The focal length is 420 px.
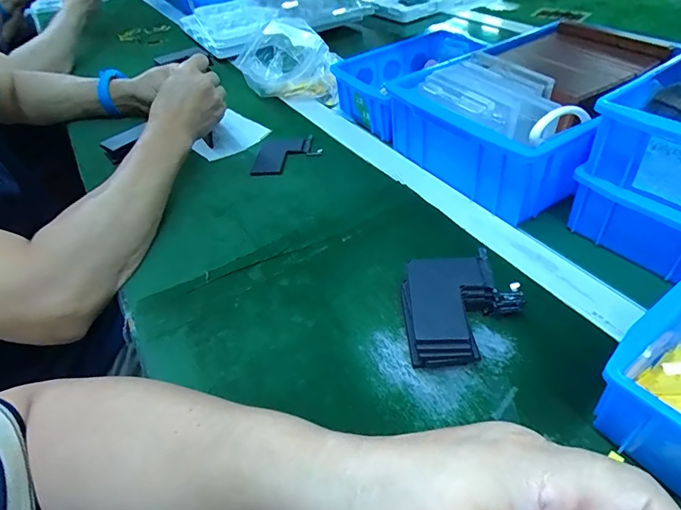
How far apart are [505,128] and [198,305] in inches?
13.13

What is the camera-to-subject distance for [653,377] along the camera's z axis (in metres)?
0.261

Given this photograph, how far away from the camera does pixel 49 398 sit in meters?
0.249

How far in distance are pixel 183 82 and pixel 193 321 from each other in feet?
0.945

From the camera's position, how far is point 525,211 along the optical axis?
0.394 m

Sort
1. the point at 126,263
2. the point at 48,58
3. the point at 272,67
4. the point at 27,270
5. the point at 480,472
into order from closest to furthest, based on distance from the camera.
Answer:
the point at 480,472 < the point at 27,270 < the point at 126,263 < the point at 272,67 < the point at 48,58

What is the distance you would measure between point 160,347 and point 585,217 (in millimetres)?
371

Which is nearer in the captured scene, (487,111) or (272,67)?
(487,111)

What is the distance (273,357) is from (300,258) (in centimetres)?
10.7

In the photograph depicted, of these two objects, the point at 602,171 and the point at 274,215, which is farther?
the point at 274,215

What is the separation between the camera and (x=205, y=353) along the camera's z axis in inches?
12.91

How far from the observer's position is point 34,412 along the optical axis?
0.790ft

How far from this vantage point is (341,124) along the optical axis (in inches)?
23.14

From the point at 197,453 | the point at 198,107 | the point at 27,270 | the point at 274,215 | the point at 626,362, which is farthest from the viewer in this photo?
the point at 198,107

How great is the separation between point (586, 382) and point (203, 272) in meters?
0.318

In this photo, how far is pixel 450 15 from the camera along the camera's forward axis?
0.933 m

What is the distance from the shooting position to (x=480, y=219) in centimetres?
41.8

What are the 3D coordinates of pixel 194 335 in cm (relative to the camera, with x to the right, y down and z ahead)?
(-11.8, 6.5, 34.1)

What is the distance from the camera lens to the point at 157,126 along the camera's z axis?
462mm

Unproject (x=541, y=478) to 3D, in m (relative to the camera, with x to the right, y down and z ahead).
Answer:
(0.065, 0.072, 0.137)

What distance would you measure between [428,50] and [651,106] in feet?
1.202

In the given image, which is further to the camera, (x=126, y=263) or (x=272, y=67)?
(x=272, y=67)

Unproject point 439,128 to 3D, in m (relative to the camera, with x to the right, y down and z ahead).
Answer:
(0.100, -0.128, 0.430)
